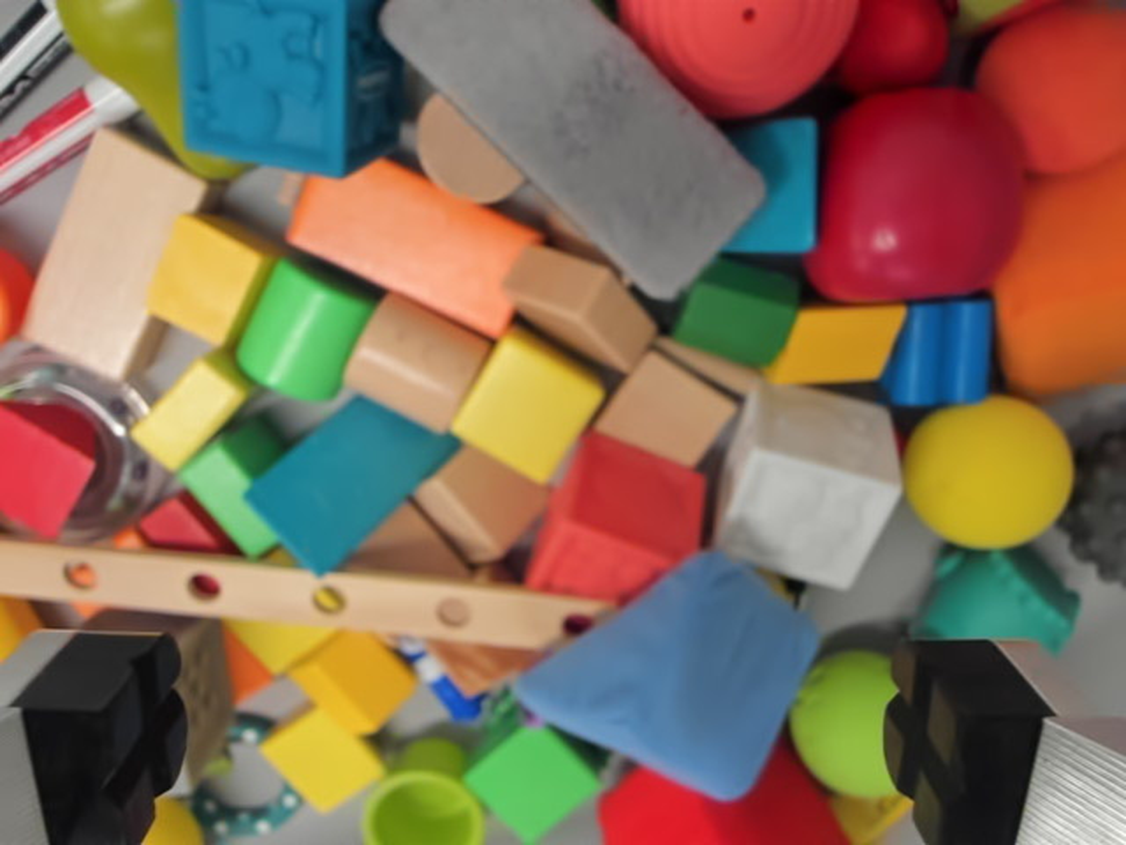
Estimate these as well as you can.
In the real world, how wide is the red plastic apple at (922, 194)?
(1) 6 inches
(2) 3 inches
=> 2
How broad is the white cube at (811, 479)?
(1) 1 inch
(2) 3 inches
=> 2
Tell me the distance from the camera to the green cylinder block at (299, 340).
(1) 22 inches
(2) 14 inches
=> 2
